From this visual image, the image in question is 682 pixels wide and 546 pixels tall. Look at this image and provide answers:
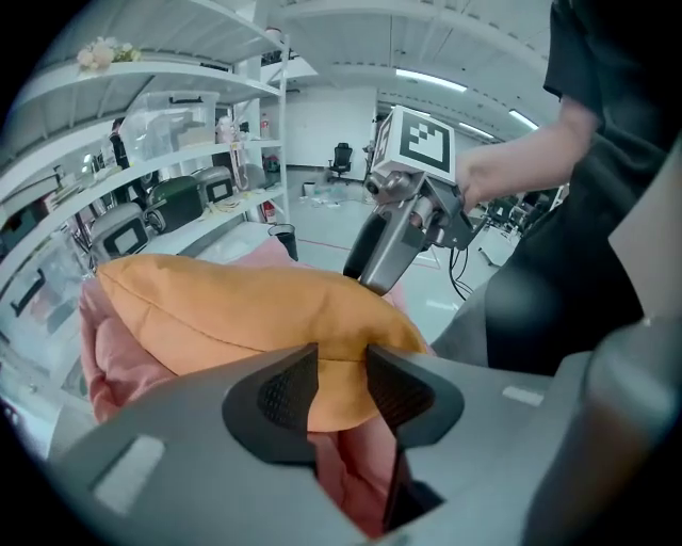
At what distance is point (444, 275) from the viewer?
1586 millimetres

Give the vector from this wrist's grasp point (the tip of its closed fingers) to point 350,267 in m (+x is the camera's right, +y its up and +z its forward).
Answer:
(0.002, 0.054, 0.126)

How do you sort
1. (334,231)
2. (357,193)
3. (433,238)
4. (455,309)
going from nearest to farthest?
(433,238)
(455,309)
(334,231)
(357,193)

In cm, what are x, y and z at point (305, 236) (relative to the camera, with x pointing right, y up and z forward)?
(-46.4, 37.8, 189.8)

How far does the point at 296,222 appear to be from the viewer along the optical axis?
2.153m

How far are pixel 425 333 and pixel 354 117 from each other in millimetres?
4864

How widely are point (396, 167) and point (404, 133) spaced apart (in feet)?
0.108

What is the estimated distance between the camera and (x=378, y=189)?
0.180 m

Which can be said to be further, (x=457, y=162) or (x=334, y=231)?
(x=334, y=231)

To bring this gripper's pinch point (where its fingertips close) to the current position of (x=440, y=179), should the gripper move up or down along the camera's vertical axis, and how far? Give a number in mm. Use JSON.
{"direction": "up", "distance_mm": 135}

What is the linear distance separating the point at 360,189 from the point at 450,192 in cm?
409.4

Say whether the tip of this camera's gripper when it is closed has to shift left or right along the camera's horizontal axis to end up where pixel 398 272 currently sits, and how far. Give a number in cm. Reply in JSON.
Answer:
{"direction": "right", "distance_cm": 4.3}

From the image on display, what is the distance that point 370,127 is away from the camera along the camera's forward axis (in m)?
3.380

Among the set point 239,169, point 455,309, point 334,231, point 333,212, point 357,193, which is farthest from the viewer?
point 357,193

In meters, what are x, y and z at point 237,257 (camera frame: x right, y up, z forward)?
(-0.846, 0.077, 1.141)

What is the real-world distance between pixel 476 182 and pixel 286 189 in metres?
1.587

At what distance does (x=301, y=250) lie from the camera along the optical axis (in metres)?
1.682

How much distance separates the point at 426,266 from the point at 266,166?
4582mm

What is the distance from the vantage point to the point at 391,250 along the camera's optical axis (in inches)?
5.60

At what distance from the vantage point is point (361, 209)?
8.885 feet

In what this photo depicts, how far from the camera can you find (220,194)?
3.093ft

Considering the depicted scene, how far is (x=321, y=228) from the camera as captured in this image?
2.069m

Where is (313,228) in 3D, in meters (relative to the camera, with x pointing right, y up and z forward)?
(-0.389, 0.506, 2.051)

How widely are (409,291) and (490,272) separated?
1.326 meters

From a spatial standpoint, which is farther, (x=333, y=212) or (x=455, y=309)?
(x=333, y=212)

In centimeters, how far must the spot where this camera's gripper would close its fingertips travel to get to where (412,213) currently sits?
12.6

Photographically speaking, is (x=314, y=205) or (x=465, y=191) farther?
(x=314, y=205)
